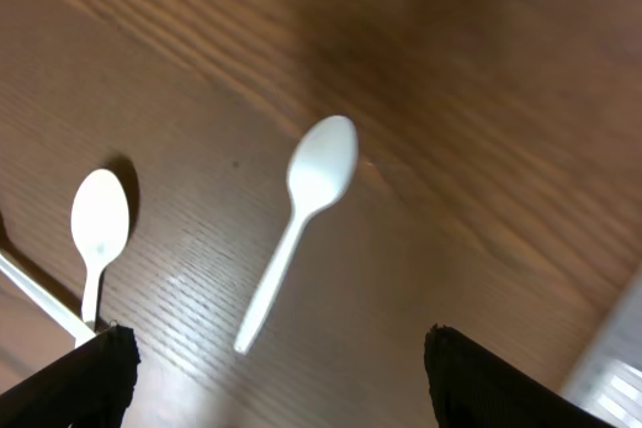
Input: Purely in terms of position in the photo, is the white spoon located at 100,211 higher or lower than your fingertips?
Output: higher
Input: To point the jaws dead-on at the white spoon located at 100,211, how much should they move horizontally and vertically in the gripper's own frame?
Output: 0.112 meters left, then 0.042 meters down
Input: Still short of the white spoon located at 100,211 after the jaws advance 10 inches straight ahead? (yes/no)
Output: no
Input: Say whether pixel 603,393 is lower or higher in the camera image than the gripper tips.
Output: lower
